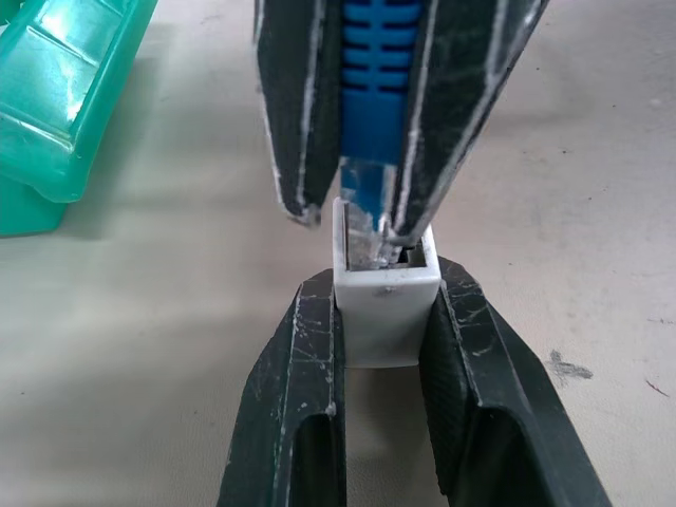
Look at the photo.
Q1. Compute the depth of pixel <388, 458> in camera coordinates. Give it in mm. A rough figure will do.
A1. 78 mm

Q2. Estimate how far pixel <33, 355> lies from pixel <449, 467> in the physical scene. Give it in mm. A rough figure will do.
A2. 98 mm

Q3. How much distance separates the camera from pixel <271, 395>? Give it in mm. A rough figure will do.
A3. 62 mm

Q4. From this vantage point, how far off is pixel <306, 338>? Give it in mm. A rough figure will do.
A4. 68 mm

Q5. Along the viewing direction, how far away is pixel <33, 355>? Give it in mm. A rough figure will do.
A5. 100 mm

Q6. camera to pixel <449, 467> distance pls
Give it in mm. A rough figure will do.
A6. 66 mm

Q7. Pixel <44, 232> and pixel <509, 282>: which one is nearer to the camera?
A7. pixel <509, 282>

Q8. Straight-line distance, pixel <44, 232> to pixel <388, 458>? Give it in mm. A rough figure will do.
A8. 114 mm

